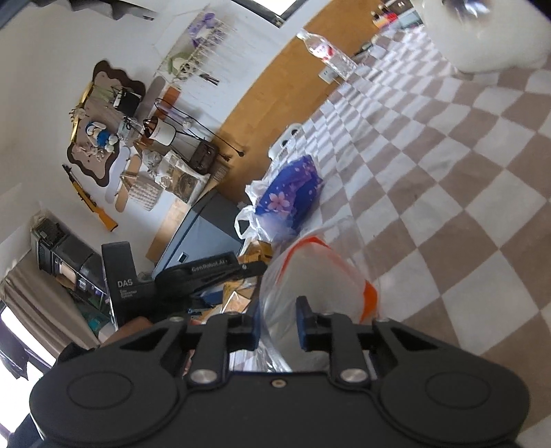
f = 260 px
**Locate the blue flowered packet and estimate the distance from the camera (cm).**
(293, 193), 28.9 centimeters

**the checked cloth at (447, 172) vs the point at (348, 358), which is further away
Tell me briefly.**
The checked cloth at (447, 172), it's more distant.

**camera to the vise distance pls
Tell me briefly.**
I can't tell, because I don't see any vise.

